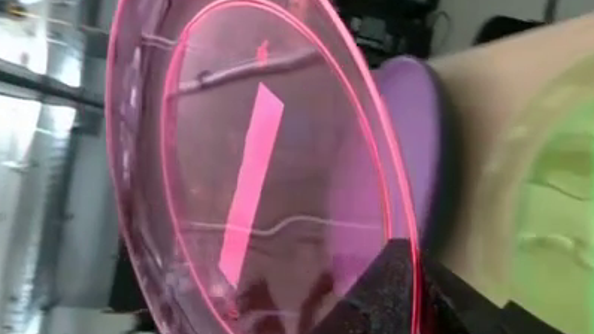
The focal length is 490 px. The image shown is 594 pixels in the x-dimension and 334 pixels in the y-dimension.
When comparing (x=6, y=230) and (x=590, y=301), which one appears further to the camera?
(x=6, y=230)

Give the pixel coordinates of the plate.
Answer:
(252, 187)

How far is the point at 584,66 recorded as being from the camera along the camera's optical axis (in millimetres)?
216

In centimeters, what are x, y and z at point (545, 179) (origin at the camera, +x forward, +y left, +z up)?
(23.2, -12.6, -0.6)

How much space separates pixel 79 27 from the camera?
420.5 centimetres

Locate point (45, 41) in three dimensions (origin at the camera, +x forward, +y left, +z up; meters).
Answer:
(4.097, 1.964, 0.995)

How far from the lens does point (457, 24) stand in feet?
8.042

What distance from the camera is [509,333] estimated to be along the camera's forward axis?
60mm

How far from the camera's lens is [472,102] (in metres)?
0.313

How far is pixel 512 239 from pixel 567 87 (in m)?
0.085

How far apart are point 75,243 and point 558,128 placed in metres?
5.149

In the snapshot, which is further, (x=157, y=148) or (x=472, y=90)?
(x=472, y=90)

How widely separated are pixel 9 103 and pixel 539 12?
12.653ft

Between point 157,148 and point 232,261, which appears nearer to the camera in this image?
point 232,261

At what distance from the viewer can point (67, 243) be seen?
4.824 metres

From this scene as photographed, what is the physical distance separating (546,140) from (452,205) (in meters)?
0.083

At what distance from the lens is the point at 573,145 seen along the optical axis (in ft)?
0.709

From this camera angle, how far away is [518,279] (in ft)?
0.791
